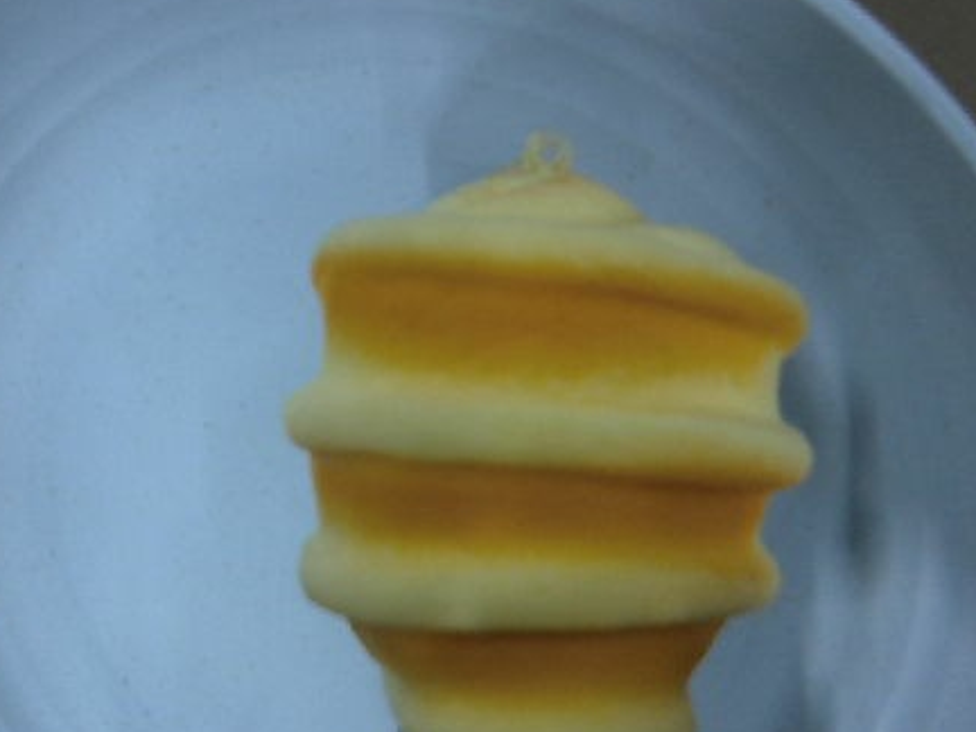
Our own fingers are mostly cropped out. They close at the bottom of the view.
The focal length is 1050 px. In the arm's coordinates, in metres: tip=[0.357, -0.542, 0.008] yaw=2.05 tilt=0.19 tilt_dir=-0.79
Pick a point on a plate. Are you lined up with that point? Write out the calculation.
Plate: at (55, 419)
Spot straight below the gripper: (532, 657)
Offset right in the image ≈ -0.083 m
Offset up in the image ≈ 0.041 m
Image right, in the arm's axes = (cos(yaw), sin(yaw)) = (cos(2.05), sin(2.05)) = (-0.461, 0.887)
Image up, in the arm's axes = (-sin(yaw), cos(yaw)) = (-0.887, -0.461)
Move = offset right × image right + offset up × image up = -0.083 × (-0.461, 0.887) + 0.041 × (-0.887, -0.461) = (0.002, -0.093) m
Goal = tip + move = (0.357, -0.542) + (0.002, -0.093) = (0.359, -0.635) m
Length of the move = √(0.002² + (-0.093)²) = 0.093 m
Lined up (within 0.02 m)? 0.093 ≥ 0.02, so no
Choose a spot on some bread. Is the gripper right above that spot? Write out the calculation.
Bread: at (552, 464)
Spot straight below the gripper: (532, 657)
Offset right in the image ≈ 0.009 m
Offset up in the image ≈ 0.053 m
Image right, in the arm's axes = (cos(yaw), sin(yaw)) = (cos(2.05), sin(2.05)) = (-0.461, 0.887)
Image up, in the arm's axes = (-sin(yaw), cos(yaw)) = (-0.887, -0.461)
Move = offset right × image right + offset up × image up = 0.009 × (-0.461, 0.887) + 0.053 × (-0.887, -0.461) = (-0.051, -0.016) m
Goal = tip + move = (0.357, -0.542) + (-0.051, -0.016) = (0.306, -0.558) m
Length of the move = √((-0.051)² + (-0.016)²) = 0.053 m
Lined up (within 0.02 m)? 0.053 ≥ 0.02, so no
